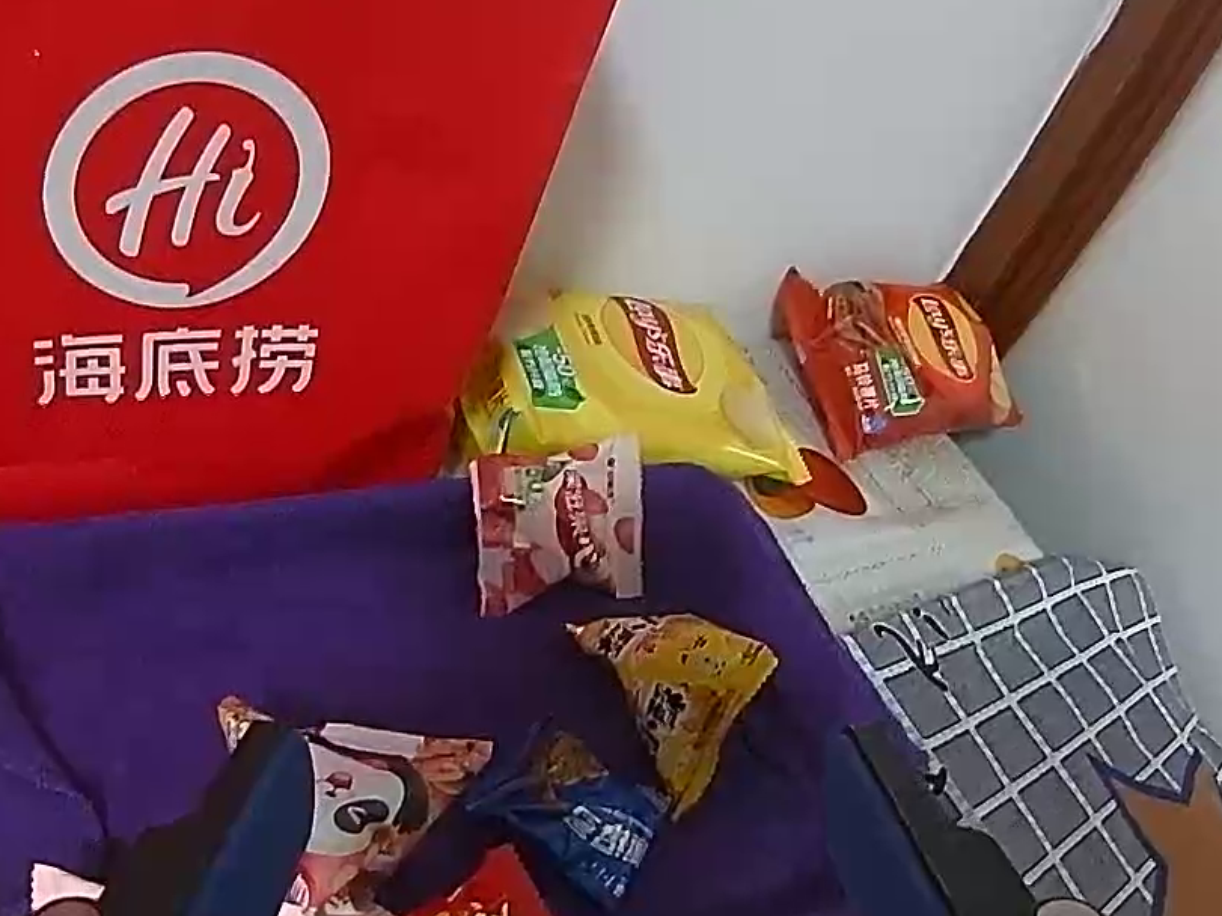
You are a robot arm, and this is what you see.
**After mirroring the image left-to-right, is the panda packet at <386, 788> on the left or right side?**
right

**To push the panda packet at <386, 788> toward the blue packet at <595, 823>, which side of the panda packet at <386, 788> does my hand go on, left or right, from the camera's view?**
left

